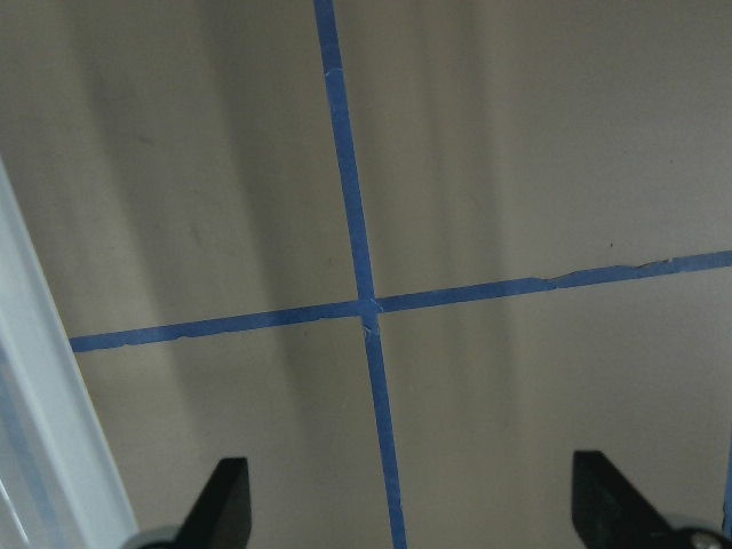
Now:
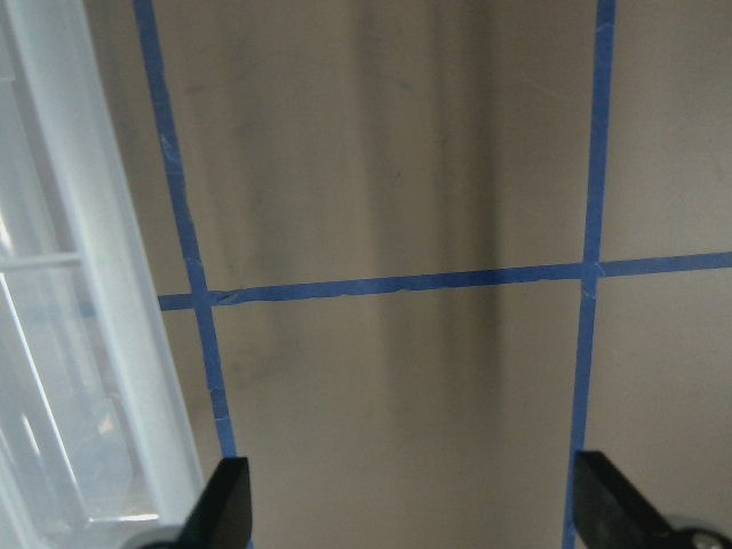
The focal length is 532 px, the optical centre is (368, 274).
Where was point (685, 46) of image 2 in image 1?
[417, 86]
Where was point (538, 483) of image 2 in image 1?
[359, 519]
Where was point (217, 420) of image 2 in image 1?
[25, 472]
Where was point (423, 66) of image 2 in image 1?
[161, 122]
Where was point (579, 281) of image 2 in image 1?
[359, 318]
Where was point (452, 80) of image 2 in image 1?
[192, 133]
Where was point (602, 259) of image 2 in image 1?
[377, 295]
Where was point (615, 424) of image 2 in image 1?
[426, 457]
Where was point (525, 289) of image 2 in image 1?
[306, 329]
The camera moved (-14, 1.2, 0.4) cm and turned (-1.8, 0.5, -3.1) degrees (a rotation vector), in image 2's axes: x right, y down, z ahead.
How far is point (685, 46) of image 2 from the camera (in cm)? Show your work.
In image 1: (417, 86)
Lens distortion: small
With the camera's turn undone = (417, 86) rotated by (1.8, -0.5, 3.1) degrees = (424, 70)
Parallax in x = 424 - 685 = -261 px
Pixels from centre = 424 - 368 = 56 px
Depth = (focal length × move right - pixels from centre × move ahead) / parallax = (532 × (-14) - 56 × 0.4) / (-261) = (-7448 - 22.4) / (-261) = -7470.4 / (-261) = 28.6 cm
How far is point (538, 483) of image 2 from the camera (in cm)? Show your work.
In image 1: (359, 519)
Lens distortion: small
With the camera's turn undone = (359, 519) rotated by (1.8, -0.5, 3.1) degrees = (342, 498)
Parallax in x = 342 - 538 = -196 px
Pixels from centre = 342 - 368 = -26 px
Depth = (focal length × move right - pixels from centre × move ahead) / parallax = (532 × (-14) - (-26) × 0.4) / (-196) = (-7448 - (-10.4)) / (-196) = -7437.6 / (-196) = 37.9 cm
